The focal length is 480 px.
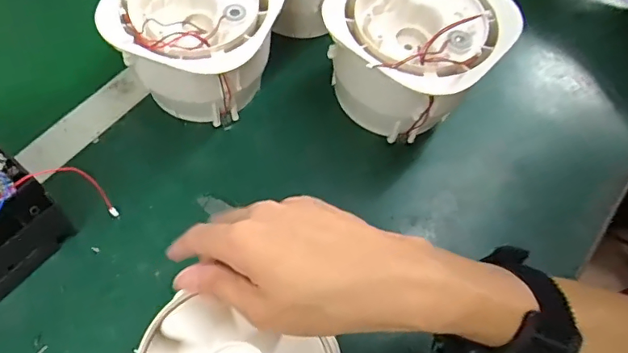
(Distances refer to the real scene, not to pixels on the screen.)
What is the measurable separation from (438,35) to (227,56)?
0.575 ft

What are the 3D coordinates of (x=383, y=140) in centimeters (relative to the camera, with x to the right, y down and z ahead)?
(6.2, -3.4, 45.9)

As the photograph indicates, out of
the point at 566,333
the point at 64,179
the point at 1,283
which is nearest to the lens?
the point at 566,333

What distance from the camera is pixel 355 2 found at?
0.41 m

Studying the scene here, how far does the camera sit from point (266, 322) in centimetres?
24.4

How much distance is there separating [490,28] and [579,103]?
16.6cm

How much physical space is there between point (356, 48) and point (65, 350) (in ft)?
1.05

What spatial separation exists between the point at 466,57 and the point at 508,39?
0.157 feet

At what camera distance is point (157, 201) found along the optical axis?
16.16 inches

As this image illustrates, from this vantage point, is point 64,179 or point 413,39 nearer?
point 64,179

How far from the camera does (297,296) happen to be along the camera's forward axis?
0.23m

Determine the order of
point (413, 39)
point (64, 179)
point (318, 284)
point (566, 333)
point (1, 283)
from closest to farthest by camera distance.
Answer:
point (318, 284) → point (566, 333) → point (1, 283) → point (64, 179) → point (413, 39)

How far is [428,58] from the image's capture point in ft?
1.29

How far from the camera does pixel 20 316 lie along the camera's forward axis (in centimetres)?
34.6

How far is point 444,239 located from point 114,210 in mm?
284

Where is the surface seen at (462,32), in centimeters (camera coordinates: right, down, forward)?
(11.7, -11.5, 40.1)

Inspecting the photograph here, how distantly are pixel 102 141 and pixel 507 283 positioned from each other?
0.35 meters

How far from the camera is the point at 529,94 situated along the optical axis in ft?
1.83

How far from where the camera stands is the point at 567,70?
1.728ft

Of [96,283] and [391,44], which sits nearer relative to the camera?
[96,283]

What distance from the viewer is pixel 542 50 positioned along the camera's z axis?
551 mm

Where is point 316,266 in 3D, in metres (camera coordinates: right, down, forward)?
(0.000, 0.043, 0.232)

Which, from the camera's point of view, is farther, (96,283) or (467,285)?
(96,283)
